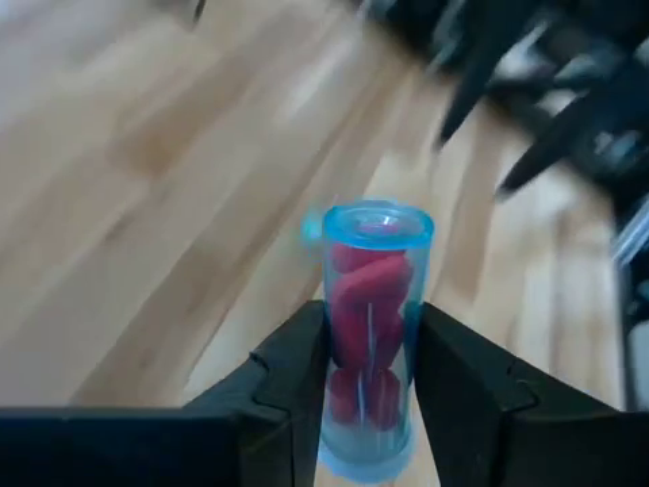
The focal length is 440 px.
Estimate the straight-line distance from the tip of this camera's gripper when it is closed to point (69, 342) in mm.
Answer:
193

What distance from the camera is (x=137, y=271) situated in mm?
264

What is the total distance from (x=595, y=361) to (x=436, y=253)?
0.652ft

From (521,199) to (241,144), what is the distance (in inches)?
12.83

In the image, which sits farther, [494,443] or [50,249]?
[50,249]

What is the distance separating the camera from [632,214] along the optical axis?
56.6cm

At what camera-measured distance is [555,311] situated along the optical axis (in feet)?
1.391

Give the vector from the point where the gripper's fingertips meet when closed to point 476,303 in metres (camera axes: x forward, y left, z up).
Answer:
(0.270, -0.120, -0.033)

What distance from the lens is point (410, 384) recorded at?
3.87 inches

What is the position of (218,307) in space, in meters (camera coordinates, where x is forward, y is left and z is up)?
(0.276, 0.066, -0.040)

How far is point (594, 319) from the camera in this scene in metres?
0.447

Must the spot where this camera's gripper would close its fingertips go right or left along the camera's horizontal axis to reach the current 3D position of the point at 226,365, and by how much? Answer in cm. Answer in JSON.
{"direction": "left", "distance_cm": 7.1}

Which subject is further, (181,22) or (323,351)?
(181,22)

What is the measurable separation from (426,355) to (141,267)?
0.221 meters

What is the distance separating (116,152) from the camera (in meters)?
0.295

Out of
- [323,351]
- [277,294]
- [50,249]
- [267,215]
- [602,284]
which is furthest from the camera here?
[602,284]

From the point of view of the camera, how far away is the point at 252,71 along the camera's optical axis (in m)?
0.392

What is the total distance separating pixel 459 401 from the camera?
2.95 inches

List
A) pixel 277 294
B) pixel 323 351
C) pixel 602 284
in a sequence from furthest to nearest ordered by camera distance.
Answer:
1. pixel 602 284
2. pixel 277 294
3. pixel 323 351

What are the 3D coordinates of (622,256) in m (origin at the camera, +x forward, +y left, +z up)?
(0.527, -0.367, -0.016)

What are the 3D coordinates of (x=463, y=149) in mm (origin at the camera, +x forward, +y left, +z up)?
(487, -155, 105)

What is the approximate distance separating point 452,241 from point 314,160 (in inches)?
5.81

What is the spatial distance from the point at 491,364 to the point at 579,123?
195 mm

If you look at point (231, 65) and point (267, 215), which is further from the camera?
point (231, 65)

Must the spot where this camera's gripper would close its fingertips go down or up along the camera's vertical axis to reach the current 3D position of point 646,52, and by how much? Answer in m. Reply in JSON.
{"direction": "up", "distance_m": 0.112}

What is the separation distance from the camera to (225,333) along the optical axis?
10.63 inches

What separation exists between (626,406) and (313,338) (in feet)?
1.495
